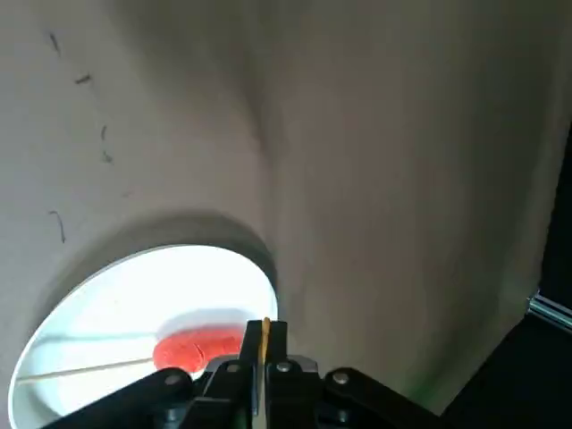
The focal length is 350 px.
In this picture, how far from the camera is the handle at pixel column 265, row 332?
A) 2.4 centimeters B) 4.3 centimeters C) 13.8 centimeters D) 7.7 centimeters
C)

Depth of the spot at column 180, row 38 from the viewer?
A) 19.4 centimeters B) 66.4 centimeters C) 123.0 centimeters D) 35.9 centimeters
A)

Of the spot at column 108, row 131 and the spot at column 246, row 79, is the latter farther from the camera?
A) Yes B) No
A)

Estimate depth: the spot at column 417, row 155.
A) 63.1 centimeters B) 196.4 centimeters C) 111.3 centimeters D) 35.7 centimeters
D)

Tell me which of the spot at column 214, row 129 and the spot at column 440, row 43 sits nearer to the lens.
A) the spot at column 214, row 129 B) the spot at column 440, row 43
A)

What is the distance between the camera and the sausage at pixel column 201, row 348?
A) 41.2 centimeters B) 24.4 centimeters C) 14.5 centimeters D) 69.4 centimeters
B)

I want to know how far the spot at column 20, row 108 is from the camera.
A) 16.5 centimeters B) 29.9 centimeters
A)

